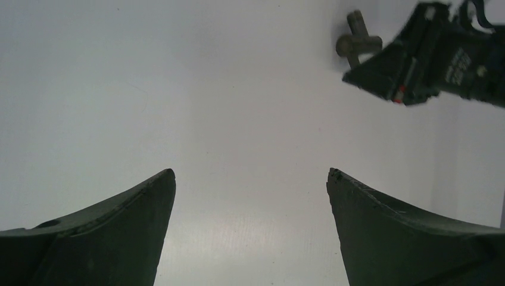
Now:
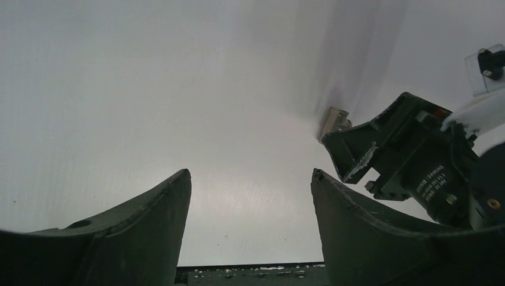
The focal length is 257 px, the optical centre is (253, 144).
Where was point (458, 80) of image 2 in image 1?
hidden
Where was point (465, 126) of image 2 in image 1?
moved
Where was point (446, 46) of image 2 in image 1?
hidden
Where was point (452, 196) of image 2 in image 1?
moved
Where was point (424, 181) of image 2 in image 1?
moved
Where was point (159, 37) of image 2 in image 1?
[111, 96]
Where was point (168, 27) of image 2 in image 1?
[119, 85]
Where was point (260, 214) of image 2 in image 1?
[241, 260]
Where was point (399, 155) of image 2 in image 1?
moved
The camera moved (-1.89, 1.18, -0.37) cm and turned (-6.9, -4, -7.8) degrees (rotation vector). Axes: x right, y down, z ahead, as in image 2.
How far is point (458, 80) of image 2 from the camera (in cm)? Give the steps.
Same point in image 1: hidden, so can't triangulate
Depth: about 41.7 cm
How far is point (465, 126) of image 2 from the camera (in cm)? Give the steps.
Same point in image 1: it moved, so can't triangulate
Depth: about 20.9 cm
